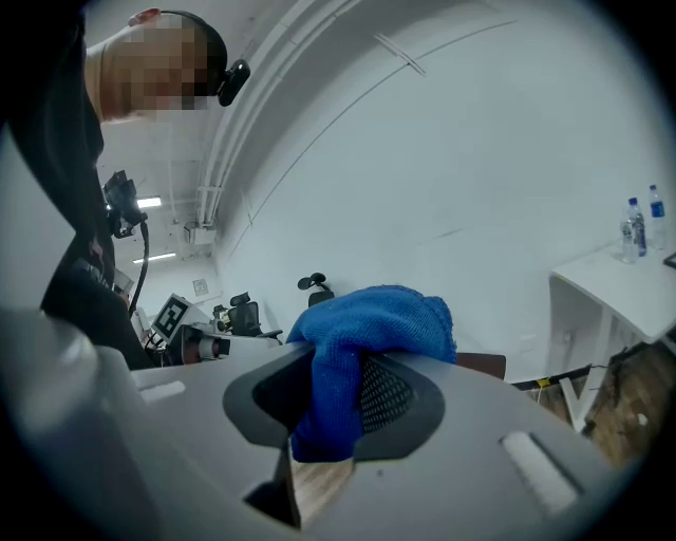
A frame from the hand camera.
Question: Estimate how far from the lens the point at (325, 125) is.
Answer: Roughly 102.1 centimeters from the viewpoint.

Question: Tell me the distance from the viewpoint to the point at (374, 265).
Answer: Approximately 105.6 centimeters.

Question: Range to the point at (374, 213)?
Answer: Its depth is about 97.3 centimeters.

